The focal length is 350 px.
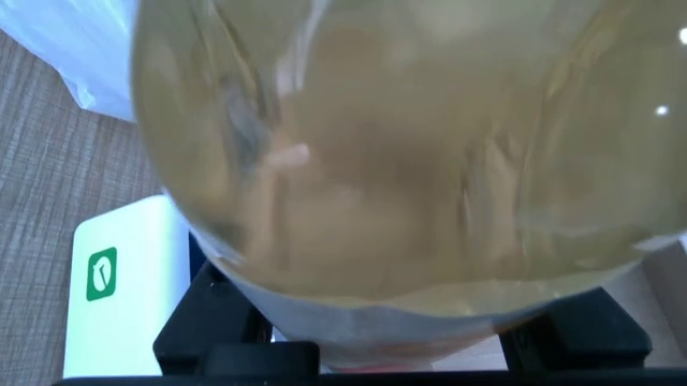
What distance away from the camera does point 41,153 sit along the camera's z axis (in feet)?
0.459

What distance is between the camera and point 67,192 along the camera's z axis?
0.144 meters

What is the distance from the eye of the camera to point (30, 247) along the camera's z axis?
0.127 meters

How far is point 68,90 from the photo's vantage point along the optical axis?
153 mm

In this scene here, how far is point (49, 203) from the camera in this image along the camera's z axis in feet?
0.449

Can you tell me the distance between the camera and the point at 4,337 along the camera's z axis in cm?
11.4

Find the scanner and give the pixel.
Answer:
(118, 300)

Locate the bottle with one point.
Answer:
[408, 150]

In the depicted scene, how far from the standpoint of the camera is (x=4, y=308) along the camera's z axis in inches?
4.60

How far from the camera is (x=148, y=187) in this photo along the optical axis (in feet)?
0.575
